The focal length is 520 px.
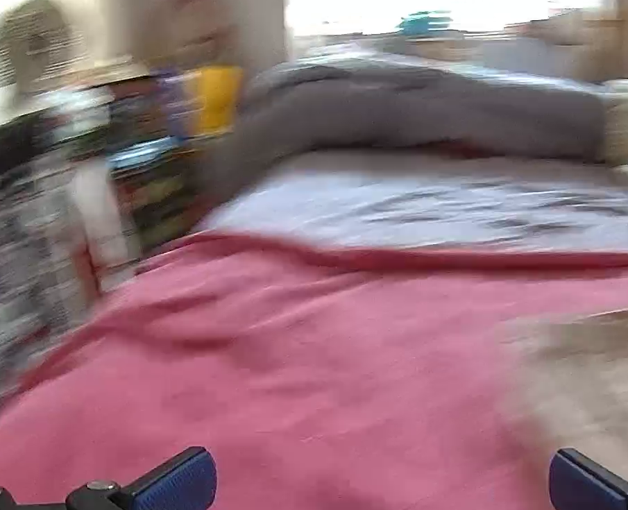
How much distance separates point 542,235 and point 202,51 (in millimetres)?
2136

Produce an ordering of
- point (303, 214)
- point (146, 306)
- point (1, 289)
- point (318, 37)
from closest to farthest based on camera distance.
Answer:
point (146, 306)
point (303, 214)
point (1, 289)
point (318, 37)

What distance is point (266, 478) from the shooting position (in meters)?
0.187

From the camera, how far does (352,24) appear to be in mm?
2818

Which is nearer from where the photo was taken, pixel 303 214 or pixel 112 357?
pixel 112 357

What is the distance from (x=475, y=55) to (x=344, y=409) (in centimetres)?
176.2

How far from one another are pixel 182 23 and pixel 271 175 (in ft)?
5.979

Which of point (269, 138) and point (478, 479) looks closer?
point (478, 479)

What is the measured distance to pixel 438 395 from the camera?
239mm

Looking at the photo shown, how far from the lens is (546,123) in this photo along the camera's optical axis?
87.7 cm

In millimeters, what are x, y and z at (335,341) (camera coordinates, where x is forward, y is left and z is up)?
(294, -12, -49)

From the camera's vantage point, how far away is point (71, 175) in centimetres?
138.9

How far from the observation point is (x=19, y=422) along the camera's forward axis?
0.208 metres

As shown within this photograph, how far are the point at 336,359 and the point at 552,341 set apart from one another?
0.393 ft

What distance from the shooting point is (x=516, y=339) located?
265 mm

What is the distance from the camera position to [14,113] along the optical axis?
3.780ft

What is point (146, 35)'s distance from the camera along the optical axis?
89.16 inches

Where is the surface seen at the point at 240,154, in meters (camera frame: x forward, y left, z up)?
(0.956, 0.140, 0.190)

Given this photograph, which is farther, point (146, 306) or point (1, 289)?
point (1, 289)

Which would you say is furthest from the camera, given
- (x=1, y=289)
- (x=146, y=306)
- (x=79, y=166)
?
(x=79, y=166)

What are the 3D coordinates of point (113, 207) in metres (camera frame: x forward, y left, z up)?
(1.565, 0.641, 0.167)

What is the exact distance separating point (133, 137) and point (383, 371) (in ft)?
5.550

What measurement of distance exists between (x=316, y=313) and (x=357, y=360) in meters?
0.062
